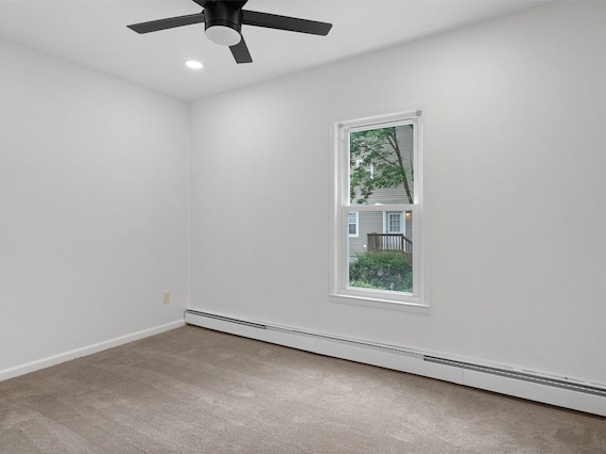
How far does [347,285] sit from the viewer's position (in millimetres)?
3329

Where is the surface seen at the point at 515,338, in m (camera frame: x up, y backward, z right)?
(-0.76, -2.49, 1.45)

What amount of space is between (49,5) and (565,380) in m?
4.09

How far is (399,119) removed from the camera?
303 cm

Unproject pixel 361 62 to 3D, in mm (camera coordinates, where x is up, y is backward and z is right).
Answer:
(1396, -3140, 495)

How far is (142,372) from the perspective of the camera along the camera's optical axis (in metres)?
2.98

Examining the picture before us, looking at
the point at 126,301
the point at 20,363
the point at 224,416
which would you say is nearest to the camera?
the point at 224,416

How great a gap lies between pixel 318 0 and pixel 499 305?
236 centimetres

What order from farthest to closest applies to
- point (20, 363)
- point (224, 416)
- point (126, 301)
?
point (126, 301) → point (20, 363) → point (224, 416)

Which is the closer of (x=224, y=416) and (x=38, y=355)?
(x=224, y=416)

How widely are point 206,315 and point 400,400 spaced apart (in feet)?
7.94

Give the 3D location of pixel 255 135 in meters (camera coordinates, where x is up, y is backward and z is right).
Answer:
(0.93, -3.82, -0.48)

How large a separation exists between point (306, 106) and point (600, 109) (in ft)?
7.26

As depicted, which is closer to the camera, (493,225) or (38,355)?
(493,225)

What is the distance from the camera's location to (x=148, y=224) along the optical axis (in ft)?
13.0

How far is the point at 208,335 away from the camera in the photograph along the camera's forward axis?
12.9ft

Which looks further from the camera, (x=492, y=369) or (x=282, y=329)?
(x=282, y=329)

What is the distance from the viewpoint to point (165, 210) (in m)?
4.14

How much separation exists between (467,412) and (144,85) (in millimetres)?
4017

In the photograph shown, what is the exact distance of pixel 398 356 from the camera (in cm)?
290

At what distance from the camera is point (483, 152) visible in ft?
8.52

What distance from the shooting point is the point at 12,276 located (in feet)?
9.67

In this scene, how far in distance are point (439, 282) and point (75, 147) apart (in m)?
3.28
